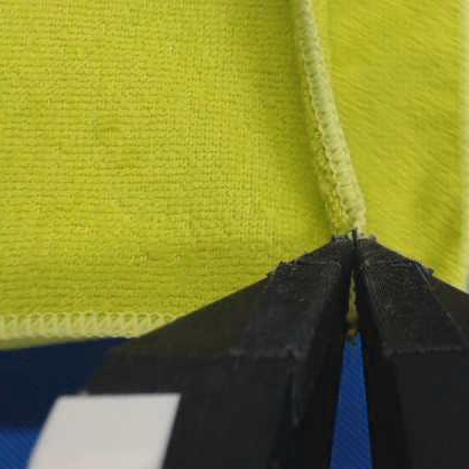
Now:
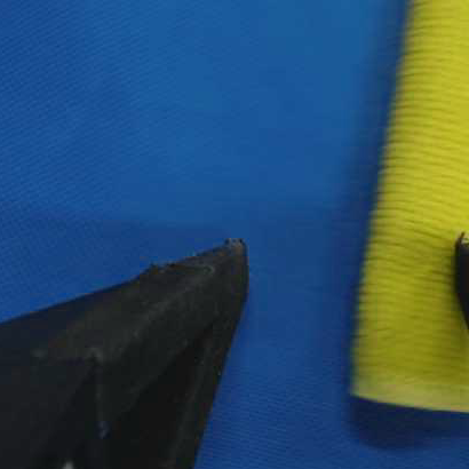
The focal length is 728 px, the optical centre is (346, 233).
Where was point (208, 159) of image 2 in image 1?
out of view
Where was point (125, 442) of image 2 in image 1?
on the gripper
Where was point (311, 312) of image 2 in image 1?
out of view
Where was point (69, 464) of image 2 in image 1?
on the gripper
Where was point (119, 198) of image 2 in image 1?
out of view
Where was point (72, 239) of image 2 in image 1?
out of view
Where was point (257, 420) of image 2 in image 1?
out of view
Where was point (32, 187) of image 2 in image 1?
out of view
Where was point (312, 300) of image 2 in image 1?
out of view
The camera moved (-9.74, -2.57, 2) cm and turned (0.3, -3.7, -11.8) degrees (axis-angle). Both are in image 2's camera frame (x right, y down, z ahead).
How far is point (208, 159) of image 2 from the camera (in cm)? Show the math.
In image 1: out of view, so can't triangulate
Estimated depth ≈ 17.1 cm
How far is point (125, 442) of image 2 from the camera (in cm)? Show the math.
In image 1: it moves with the camera, so can't triangulate
Estimated depth ≈ 12.6 cm
